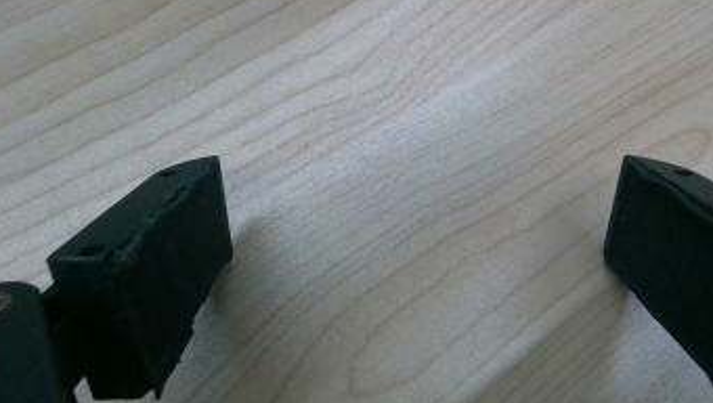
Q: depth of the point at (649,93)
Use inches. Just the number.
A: 4.6
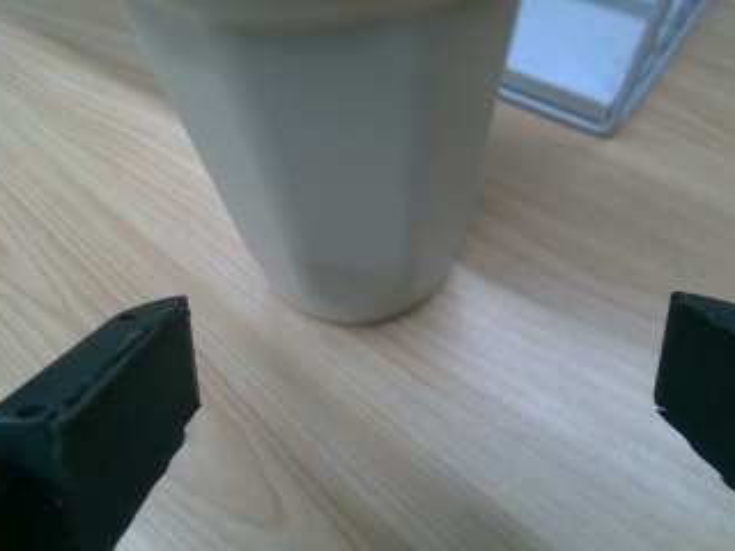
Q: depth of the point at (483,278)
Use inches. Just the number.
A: 6.7
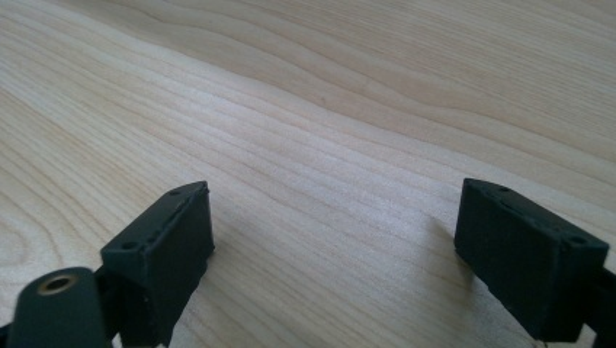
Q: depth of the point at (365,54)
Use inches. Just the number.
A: 5.6
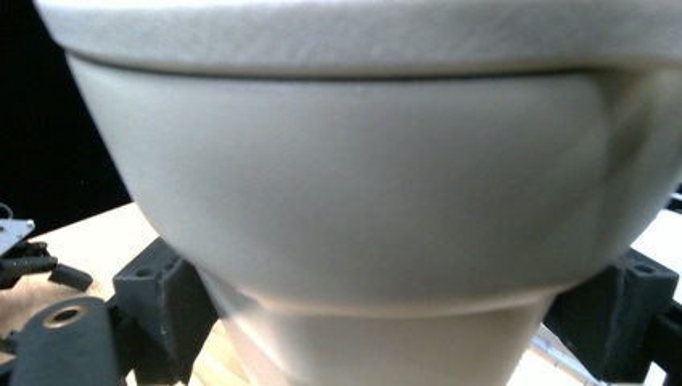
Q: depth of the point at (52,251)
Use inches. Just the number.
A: 18.3
